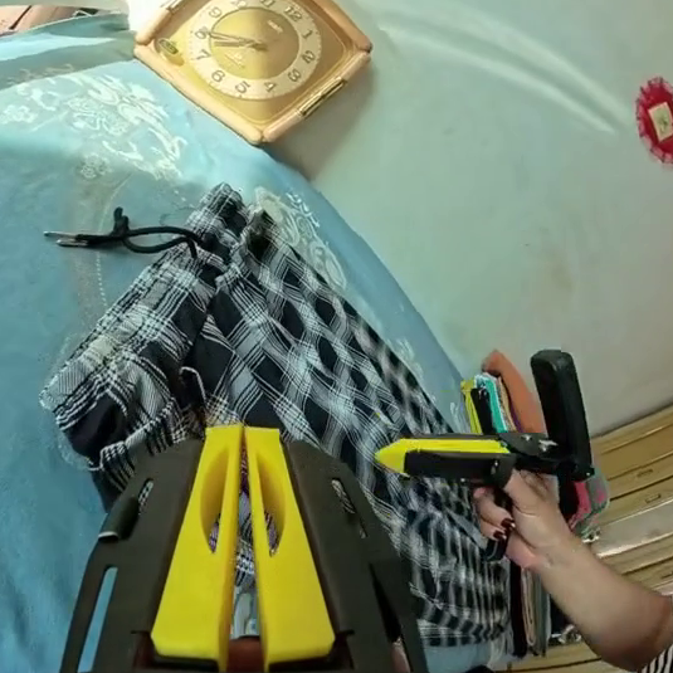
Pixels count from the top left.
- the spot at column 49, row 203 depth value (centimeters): 23.4
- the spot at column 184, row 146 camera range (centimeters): 48.9
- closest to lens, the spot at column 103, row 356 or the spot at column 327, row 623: spot at column 327, row 623
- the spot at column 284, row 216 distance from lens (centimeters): 64.4
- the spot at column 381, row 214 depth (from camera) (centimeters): 100.8
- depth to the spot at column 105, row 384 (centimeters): 15.3
